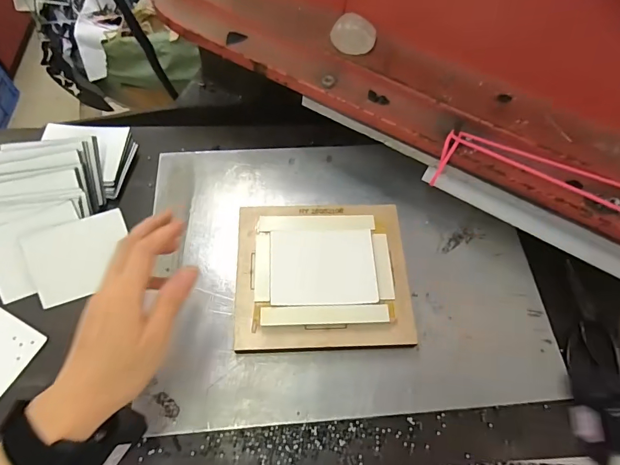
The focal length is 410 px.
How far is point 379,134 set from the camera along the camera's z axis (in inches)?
17.55

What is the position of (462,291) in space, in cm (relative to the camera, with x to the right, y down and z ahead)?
(16.6, 6.4, 44.5)

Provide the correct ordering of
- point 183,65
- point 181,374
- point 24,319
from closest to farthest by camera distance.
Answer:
1. point 181,374
2. point 24,319
3. point 183,65

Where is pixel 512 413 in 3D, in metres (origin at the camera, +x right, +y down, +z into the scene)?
(0.205, 0.183, 0.411)

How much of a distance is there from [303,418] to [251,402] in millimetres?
51

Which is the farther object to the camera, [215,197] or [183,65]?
[183,65]

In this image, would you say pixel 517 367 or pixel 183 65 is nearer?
pixel 517 367

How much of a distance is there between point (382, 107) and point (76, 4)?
37.04 inches

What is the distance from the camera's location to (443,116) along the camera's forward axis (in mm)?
417

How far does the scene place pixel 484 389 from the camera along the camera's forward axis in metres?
0.387

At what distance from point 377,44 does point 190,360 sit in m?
0.389

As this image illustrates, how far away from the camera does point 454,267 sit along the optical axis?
45.7cm

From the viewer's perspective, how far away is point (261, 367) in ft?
1.299

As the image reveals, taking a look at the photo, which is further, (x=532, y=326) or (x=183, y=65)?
(x=183, y=65)

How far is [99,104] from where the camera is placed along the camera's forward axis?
3.899ft

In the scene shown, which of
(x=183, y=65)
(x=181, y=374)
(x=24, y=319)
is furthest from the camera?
(x=183, y=65)

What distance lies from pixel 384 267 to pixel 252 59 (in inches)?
10.93

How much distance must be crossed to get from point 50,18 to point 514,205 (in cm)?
116.8

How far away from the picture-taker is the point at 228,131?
59.4cm

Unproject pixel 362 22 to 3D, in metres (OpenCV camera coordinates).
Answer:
(0.055, -0.223, 0.431)

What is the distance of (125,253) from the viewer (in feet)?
1.001

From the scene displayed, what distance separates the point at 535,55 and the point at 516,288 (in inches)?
9.36

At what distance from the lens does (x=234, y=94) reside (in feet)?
2.212
